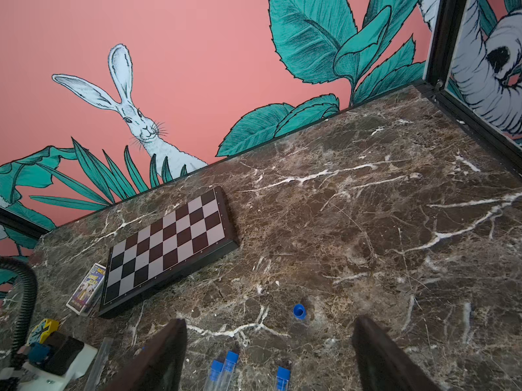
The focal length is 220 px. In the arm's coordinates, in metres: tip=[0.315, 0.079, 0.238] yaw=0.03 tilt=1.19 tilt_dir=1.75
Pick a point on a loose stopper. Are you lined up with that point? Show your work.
Loose stopper: at (300, 311)
Where the gripper would land, going straight down: (337, 372)
Error right in the image ≈ -0.036 m
Error up in the image ≈ 0.063 m
Image right, in the arm's axes = (cos(yaw), sin(yaw)) = (cos(0.03), sin(0.03)) = (1.000, 0.030)
Image up, in the arm's axes = (-sin(yaw), cos(yaw)) = (-0.030, 1.000)
Move = error right * image right + error up * image up = -0.036 * (1.000, 0.030) + 0.063 * (-0.030, 1.000) = (-0.038, 0.062) m
Target = tip + move = (0.315, 0.079) + (-0.038, 0.062) = (0.277, 0.141) m
Distance to move = sqrt((-0.038)^2 + 0.062^2) = 0.073 m
Lined up (within 0.02 m)? 0.073 >= 0.02, so no
